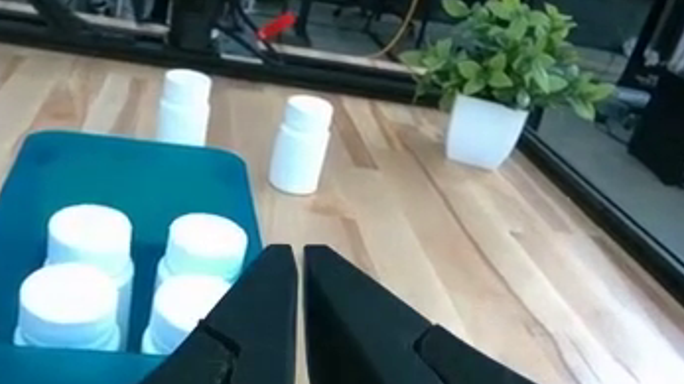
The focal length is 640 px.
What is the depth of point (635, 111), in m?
3.565
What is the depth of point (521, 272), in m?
0.451
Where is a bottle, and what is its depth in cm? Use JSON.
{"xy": [300, 150], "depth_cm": 48.6}
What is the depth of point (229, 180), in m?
0.377
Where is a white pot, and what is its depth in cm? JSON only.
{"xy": [483, 130], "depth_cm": 59.1}
